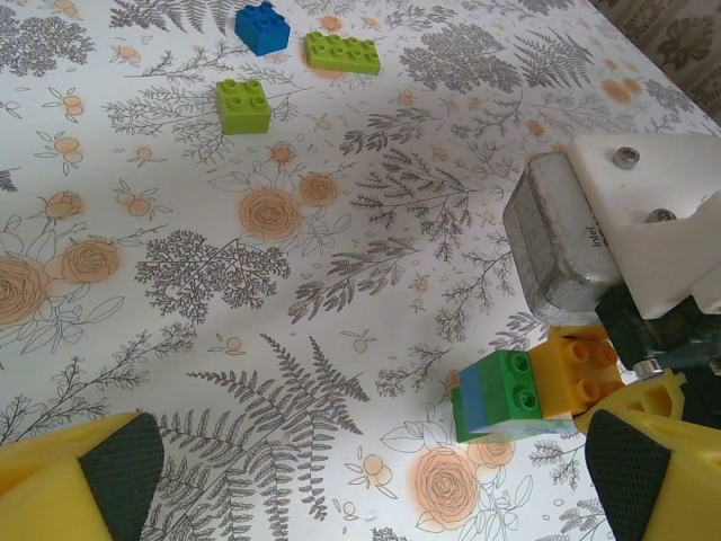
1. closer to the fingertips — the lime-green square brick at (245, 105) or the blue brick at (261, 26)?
The lime-green square brick.
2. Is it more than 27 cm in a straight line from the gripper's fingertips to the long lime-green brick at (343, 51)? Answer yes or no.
Yes.
